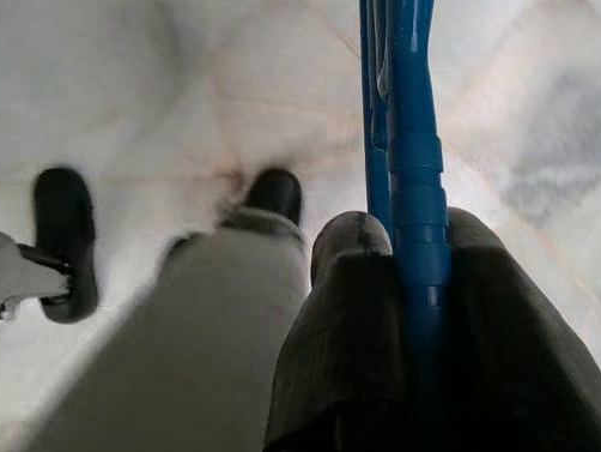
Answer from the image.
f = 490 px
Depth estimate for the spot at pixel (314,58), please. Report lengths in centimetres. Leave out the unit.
56.3
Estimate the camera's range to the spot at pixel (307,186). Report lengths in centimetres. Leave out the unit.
59.6
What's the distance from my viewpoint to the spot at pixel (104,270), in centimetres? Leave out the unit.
61.8
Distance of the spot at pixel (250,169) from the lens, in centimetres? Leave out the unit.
59.2
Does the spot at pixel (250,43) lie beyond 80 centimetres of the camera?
No.
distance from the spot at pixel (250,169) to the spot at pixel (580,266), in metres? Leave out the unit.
0.446
